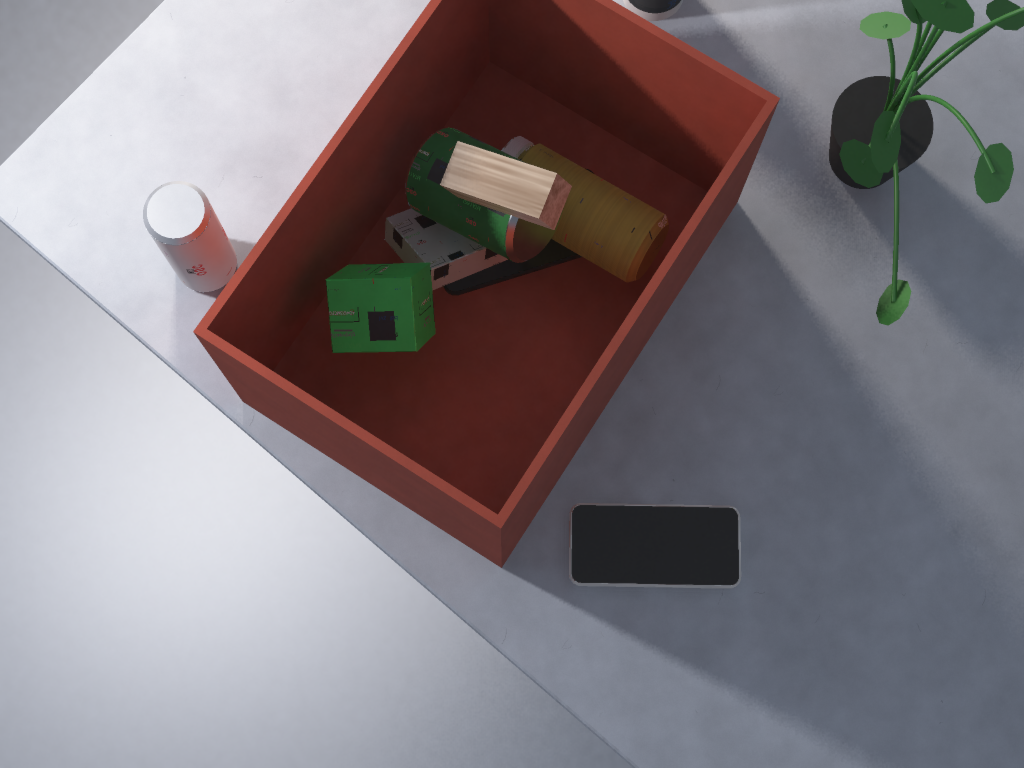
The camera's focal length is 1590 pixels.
(1) Is the jar at (599, 216) farther from the camera than pixel (35, 516), or is it the other way around?
Solution: pixel (35, 516)
(2) What is the depth value of pixel (468, 698) in feet? Leave out the unit.
Solution: 7.0
(3) What's the spatial distance between the jar at (599, 216) and the block at (506, 185) in feet? Leave out the unit.
Solution: 0.4
